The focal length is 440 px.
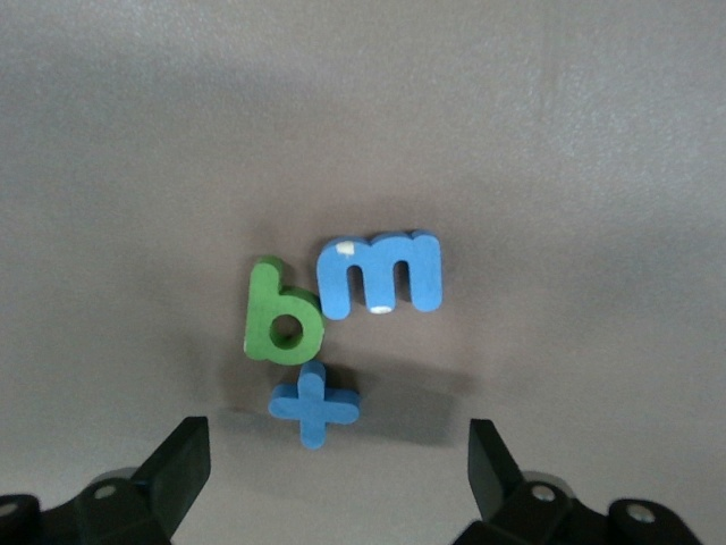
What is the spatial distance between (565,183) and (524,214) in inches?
0.56

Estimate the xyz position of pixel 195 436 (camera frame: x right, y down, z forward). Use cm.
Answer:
(-5.4, 5.1, 13.9)

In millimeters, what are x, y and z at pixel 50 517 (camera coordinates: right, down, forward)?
(-74, 56, 102)

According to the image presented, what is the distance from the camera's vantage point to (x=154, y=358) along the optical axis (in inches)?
5.72

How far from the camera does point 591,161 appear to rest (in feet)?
0.412

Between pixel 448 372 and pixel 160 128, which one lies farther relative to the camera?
pixel 448 372

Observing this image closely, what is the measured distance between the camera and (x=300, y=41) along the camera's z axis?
115 millimetres

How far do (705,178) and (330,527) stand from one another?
0.574 ft

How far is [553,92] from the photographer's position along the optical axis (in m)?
0.119

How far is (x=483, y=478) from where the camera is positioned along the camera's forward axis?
130 millimetres

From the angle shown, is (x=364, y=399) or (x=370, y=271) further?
(x=364, y=399)

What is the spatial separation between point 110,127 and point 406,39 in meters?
0.085

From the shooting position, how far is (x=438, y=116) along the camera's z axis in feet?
0.398

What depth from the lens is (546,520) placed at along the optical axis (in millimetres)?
95

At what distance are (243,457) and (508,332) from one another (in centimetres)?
10.4

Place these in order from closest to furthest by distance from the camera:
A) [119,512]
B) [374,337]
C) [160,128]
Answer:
[119,512] < [160,128] < [374,337]

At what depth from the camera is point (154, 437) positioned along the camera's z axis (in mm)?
156
